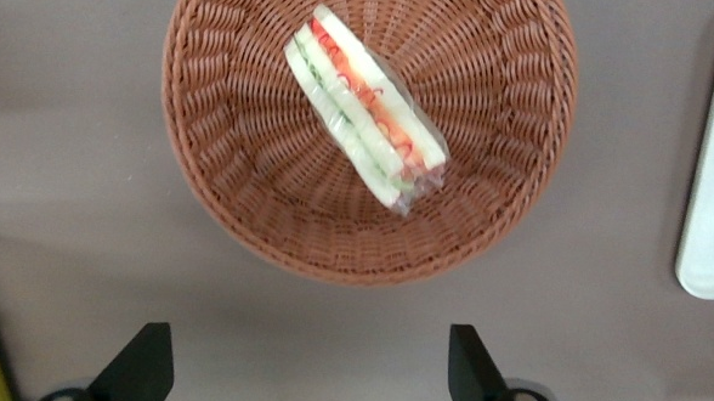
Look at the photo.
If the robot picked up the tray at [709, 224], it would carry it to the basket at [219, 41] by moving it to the left in the frame.
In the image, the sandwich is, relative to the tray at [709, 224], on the left.
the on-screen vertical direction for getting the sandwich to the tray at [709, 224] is down
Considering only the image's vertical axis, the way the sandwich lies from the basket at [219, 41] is down.
